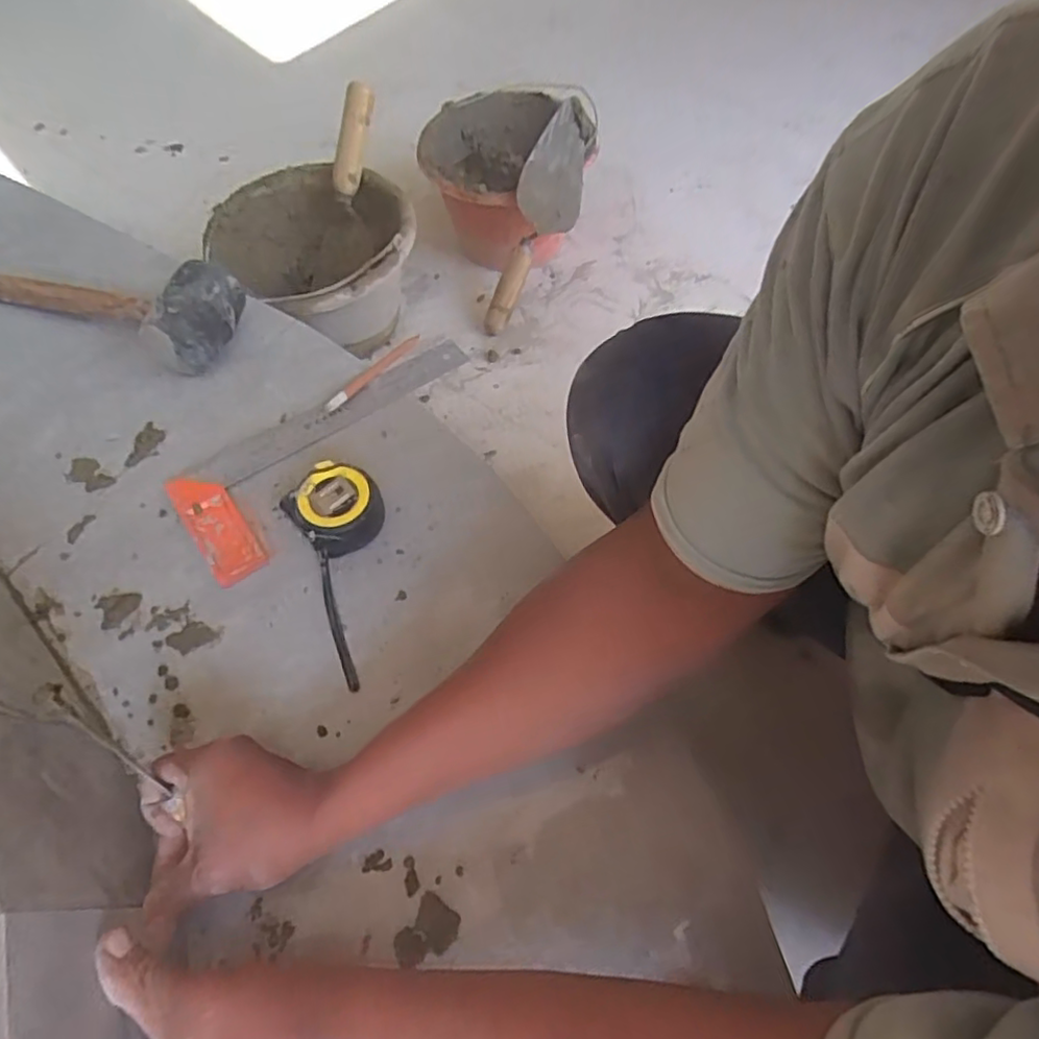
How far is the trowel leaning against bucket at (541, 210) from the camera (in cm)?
85.6
